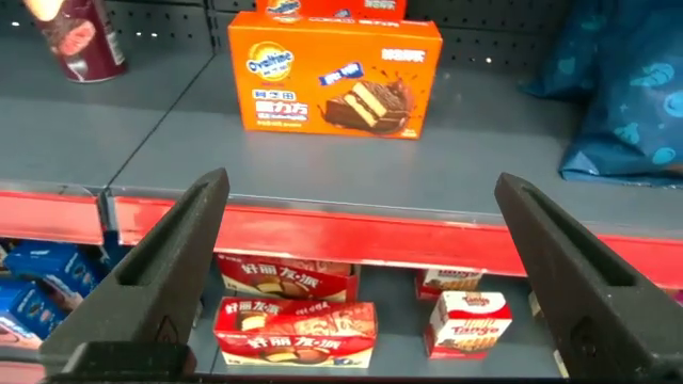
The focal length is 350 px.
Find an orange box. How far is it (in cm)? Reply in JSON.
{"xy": [335, 74], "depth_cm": 31.2}
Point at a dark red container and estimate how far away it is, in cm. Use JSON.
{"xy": [75, 25], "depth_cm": 36.2}
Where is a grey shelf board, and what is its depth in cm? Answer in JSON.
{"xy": [498, 131], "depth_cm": 38.1}
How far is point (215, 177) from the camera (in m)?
0.11
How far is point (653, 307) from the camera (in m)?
0.07
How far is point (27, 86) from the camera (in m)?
0.38
